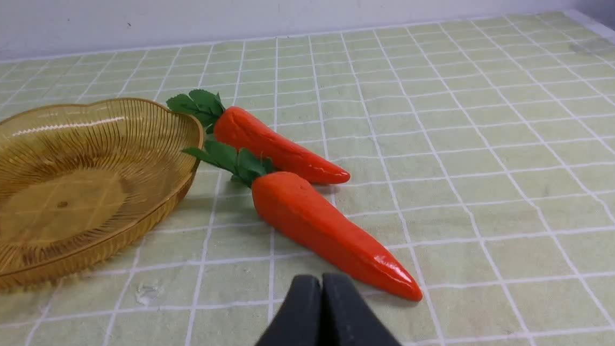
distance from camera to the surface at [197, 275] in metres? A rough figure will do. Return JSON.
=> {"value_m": 0.33}
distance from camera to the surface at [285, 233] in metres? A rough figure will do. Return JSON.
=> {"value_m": 0.35}
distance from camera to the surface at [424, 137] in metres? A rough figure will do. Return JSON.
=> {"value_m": 0.47}
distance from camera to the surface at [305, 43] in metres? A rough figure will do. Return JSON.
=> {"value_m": 0.72}
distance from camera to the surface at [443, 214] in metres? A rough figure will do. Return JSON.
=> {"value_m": 0.37}
